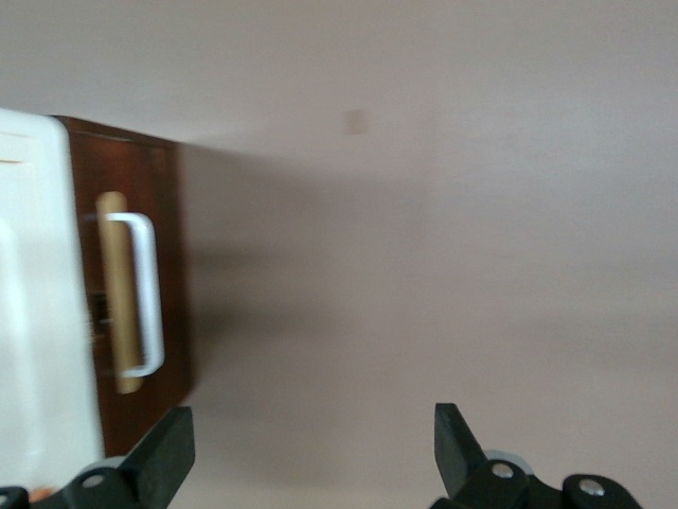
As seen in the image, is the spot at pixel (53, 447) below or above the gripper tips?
below

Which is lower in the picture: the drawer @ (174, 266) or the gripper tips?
the gripper tips

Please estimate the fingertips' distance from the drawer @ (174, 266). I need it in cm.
41.7 centimetres

